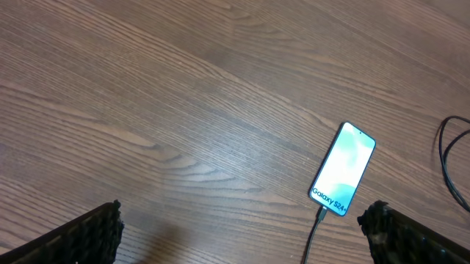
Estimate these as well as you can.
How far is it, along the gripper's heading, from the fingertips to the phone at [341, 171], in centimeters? 27.7 cm
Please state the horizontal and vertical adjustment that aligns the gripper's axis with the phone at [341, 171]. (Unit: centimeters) Right 18.8 cm, down 17.5 cm
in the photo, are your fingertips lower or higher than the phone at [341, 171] Lower
